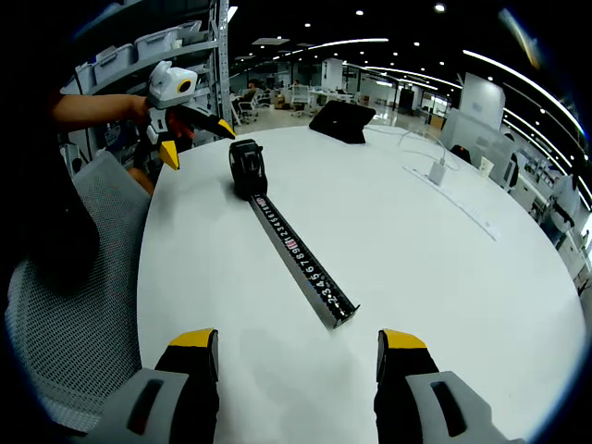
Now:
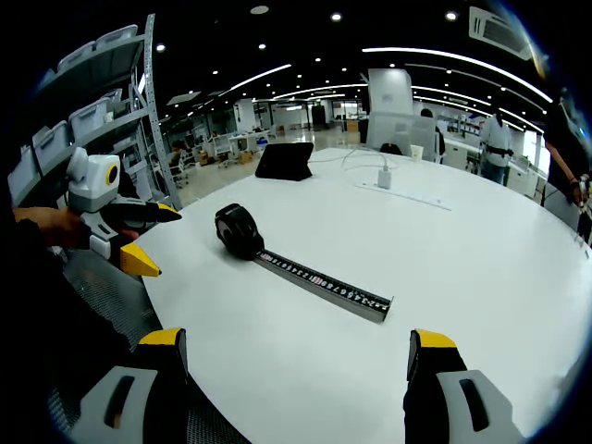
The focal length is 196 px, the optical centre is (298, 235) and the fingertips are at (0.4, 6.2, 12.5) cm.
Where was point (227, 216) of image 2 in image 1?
[236, 149]
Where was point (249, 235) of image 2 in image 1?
[252, 174]
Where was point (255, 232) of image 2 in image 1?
[261, 173]
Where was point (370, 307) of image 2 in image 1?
[326, 303]
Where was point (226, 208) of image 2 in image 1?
[240, 141]
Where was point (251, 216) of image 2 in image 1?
[261, 156]
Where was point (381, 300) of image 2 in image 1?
[345, 302]
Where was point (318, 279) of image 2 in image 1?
[293, 244]
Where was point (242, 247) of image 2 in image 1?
[243, 184]
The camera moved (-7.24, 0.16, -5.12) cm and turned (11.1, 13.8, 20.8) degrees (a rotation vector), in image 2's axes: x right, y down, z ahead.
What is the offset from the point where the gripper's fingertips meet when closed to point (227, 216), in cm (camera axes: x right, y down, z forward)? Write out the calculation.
In image 1: (236, 149)
Lens distortion: too large to triangulate
Depth ≈ 30.3 cm
Right of the camera ≈ -11.6 cm
Down from the camera ≈ -3.0 cm
From the fingertips = (right, down, depth) − fingertips = (-11.6, -3.0, 30.3) − (0.4, 6.2, 12.5) = (-12.0, -9.2, 17.8) cm
Between the fingers? no
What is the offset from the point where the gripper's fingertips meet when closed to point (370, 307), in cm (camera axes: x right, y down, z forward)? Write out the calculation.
In image 1: (326, 303)
Lens distortion: too large to triangulate
Depth ≈ 20.9 cm
Right of the camera ≈ 8.5 cm
Down from the camera ≈ 8.5 cm
From the fingertips = (right, down, depth) − fingertips = (8.5, 8.5, 20.9) − (0.4, 6.2, 12.5) = (8.1, 2.3, 8.4) cm
Between the fingers? no
